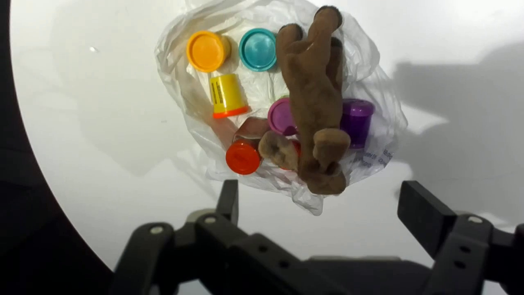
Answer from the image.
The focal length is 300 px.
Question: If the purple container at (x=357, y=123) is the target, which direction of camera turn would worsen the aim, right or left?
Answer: Left

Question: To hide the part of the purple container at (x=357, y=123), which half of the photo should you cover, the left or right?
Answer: Right

